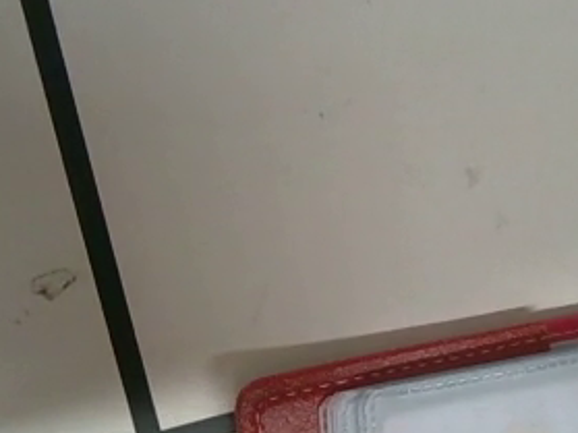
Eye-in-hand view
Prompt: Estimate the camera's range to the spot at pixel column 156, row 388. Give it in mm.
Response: 138

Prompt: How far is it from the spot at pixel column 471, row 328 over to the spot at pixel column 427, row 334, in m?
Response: 0.008

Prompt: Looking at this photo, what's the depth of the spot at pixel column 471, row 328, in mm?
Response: 147

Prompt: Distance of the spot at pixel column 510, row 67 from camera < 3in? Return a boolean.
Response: false

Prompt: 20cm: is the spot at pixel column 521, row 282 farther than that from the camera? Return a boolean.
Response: false

